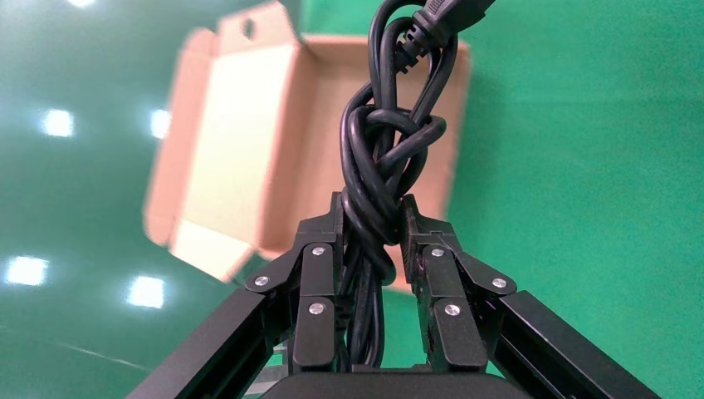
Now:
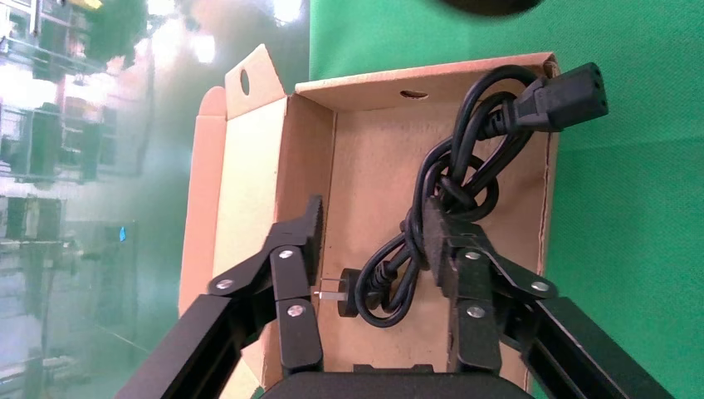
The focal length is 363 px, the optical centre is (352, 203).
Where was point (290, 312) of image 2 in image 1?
on the gripper
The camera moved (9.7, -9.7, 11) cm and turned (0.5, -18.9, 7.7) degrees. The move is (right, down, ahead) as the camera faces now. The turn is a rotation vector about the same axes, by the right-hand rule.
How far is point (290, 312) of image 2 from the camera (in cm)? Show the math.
Match in image 1: it moves with the camera, so can't triangulate
Depth ≈ 9.6 cm
